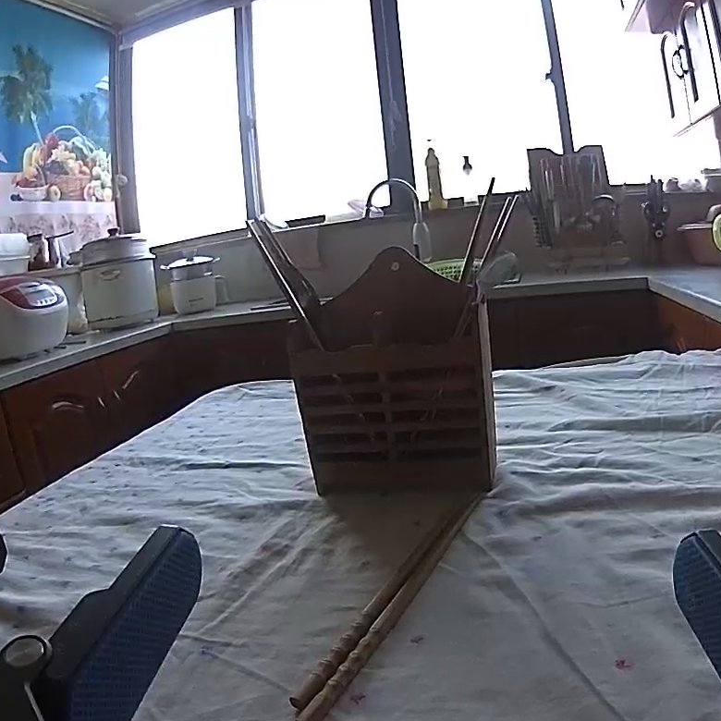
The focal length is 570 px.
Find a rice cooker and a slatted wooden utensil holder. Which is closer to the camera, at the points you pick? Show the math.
Rice cooker: at (3, 317), depth ≈ 110.8 cm
Slatted wooden utensil holder: at (393, 417), depth ≈ 41.9 cm
Comparison: 41.9 < 110.8
Answer: slatted wooden utensil holder
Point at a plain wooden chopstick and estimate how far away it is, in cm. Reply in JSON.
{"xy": [326, 696], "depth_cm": 21.0}
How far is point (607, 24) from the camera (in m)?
1.90
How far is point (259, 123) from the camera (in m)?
2.23
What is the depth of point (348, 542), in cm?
35.6
